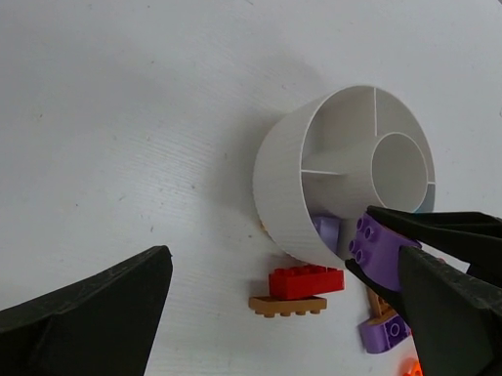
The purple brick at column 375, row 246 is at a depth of 23.4 centimeters.
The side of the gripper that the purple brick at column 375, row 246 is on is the right.
